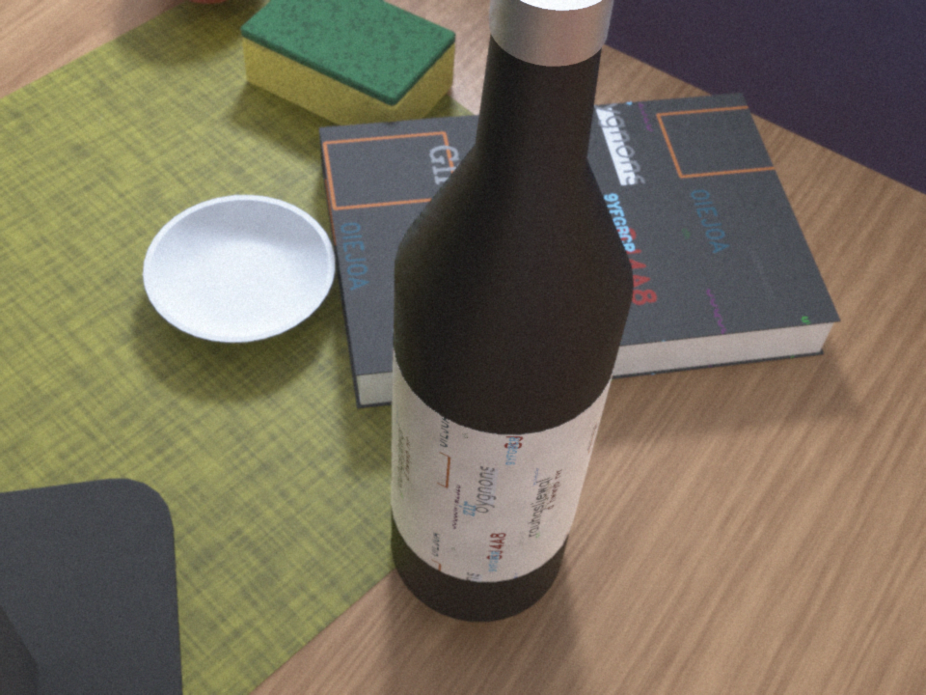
I wonder if the bottle @ [506, 327] is further away from the camera than the sponge @ [349, 59].
(a) Yes (b) No
=> (b) No
Where along the depth axis is the bowl @ [238, 268], counting from the camera?
(a) 30.4 centimetres (b) 61.6 centimetres
=> (b) 61.6 centimetres
Give the depth of point [102, 295] relative to the camera.
(a) 60.6 centimetres (b) 120.4 centimetres
=> (a) 60.6 centimetres
For point [684, 290] and point [238, 104], which is farther from the camera?
(a) point [684, 290] (b) point [238, 104]
=> (b) point [238, 104]
When you look at this photo, can you tell me which of the two, point [582, 324] or point [895, 688], is positioned farther away from the camera that took it?
(a) point [895, 688] (b) point [582, 324]
=> (a) point [895, 688]
I need to know which is nearer the camera, point [514, 127] or point [766, 431].
(a) point [766, 431] (b) point [514, 127]
=> (b) point [514, 127]
